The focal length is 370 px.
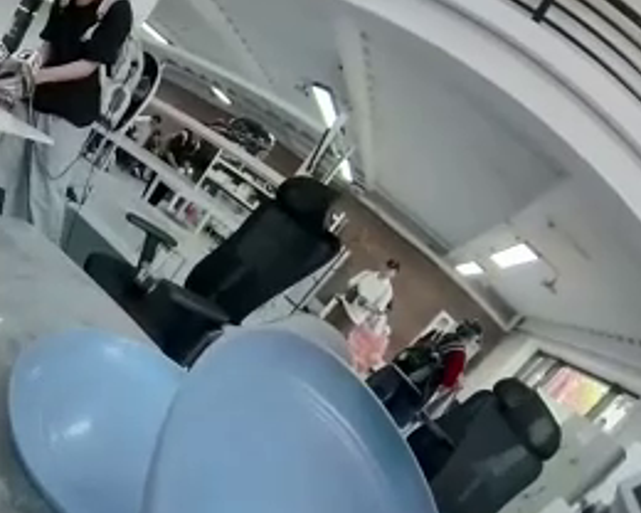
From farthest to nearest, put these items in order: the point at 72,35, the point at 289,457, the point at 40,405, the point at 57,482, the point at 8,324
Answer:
the point at 72,35 → the point at 8,324 → the point at 40,405 → the point at 57,482 → the point at 289,457

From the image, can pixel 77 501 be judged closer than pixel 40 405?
Yes

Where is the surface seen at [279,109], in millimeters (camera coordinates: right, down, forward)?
(-239, -1060, 2818)

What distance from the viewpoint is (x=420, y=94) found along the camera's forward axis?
4143mm

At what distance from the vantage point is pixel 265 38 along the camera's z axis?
4.57 metres

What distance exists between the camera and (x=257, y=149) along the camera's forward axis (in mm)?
2866

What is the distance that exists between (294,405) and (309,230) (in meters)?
1.22

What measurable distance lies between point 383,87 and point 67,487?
185.32 inches

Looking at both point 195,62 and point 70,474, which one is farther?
point 195,62

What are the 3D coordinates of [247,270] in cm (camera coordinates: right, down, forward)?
(-25.8, 4.4, 138.4)

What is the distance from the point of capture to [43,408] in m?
0.22

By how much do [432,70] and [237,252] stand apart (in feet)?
10.21

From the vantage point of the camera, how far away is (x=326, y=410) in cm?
19.0

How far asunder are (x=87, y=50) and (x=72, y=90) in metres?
0.17

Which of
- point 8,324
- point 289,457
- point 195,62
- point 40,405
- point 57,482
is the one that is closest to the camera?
point 289,457

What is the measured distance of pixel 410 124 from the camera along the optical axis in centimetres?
478.3

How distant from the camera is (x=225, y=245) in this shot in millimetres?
1526

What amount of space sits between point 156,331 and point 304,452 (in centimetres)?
103.8

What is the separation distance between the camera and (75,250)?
2677mm

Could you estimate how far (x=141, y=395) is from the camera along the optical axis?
33.0cm

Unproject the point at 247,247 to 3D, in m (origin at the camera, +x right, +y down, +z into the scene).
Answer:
(-0.270, -0.038, 1.461)

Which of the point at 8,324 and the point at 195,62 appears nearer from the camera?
the point at 8,324

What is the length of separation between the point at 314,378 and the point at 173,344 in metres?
1.00
